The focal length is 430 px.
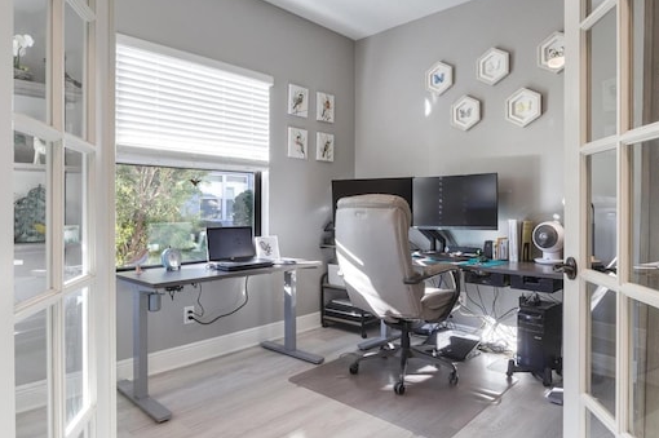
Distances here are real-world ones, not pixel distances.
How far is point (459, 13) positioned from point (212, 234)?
9.06 ft

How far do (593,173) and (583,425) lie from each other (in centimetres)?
72

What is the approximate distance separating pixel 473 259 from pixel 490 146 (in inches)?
38.7

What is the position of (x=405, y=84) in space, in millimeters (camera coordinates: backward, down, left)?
(-4011, -1285, -724)

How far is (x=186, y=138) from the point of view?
317 cm

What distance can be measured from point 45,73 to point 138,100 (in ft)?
7.19

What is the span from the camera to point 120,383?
108 inches

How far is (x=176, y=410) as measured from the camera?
245 cm

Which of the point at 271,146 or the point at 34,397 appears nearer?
the point at 34,397

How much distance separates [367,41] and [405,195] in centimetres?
172

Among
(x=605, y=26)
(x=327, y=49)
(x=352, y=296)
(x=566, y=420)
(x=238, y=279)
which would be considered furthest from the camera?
(x=327, y=49)

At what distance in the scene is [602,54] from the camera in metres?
1.13

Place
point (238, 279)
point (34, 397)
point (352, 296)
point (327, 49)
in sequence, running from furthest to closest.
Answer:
point (327, 49) > point (238, 279) > point (352, 296) > point (34, 397)

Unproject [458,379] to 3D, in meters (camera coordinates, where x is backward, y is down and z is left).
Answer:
(-2.76, 1.02, -0.82)

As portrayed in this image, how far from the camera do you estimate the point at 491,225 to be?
10.5 ft

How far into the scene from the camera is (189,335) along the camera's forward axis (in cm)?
320

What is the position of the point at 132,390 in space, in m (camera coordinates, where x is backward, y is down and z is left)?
(-2.63, 1.01, 1.16)

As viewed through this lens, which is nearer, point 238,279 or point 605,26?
point 605,26

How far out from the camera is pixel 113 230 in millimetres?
1273

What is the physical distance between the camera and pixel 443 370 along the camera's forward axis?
2.91 meters

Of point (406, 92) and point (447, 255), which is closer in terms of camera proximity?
point (447, 255)

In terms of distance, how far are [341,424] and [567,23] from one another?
2045 mm

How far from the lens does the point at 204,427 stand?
2.26 metres
